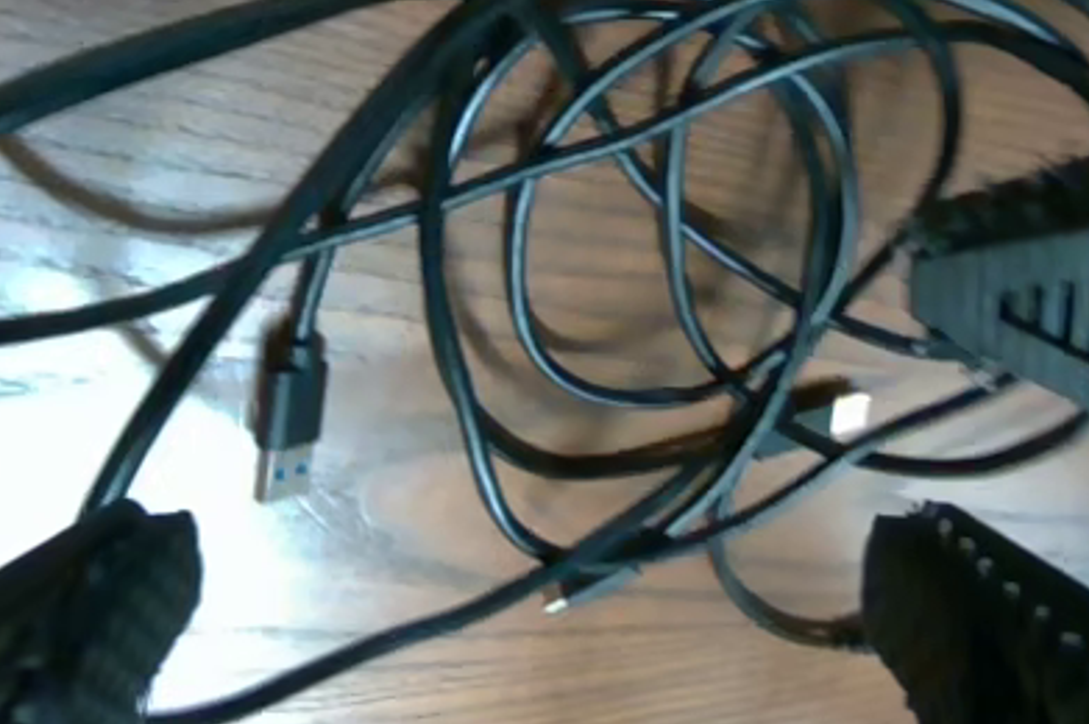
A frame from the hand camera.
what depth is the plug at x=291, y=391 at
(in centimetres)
About 19.4 centimetres.
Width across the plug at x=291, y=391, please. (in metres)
About 0.015 metres.
